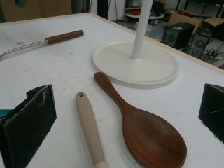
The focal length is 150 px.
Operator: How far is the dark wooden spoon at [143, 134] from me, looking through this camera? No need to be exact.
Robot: 20 cm or so.
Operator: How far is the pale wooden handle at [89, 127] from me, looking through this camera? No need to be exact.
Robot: 20 cm or so.
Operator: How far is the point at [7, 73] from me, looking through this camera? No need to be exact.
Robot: 31 cm or so.
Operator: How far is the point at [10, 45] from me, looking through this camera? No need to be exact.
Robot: 41 cm or so.
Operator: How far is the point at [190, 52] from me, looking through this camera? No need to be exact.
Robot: 158 cm or so.
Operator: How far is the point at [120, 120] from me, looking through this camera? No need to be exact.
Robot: 23 cm or so.
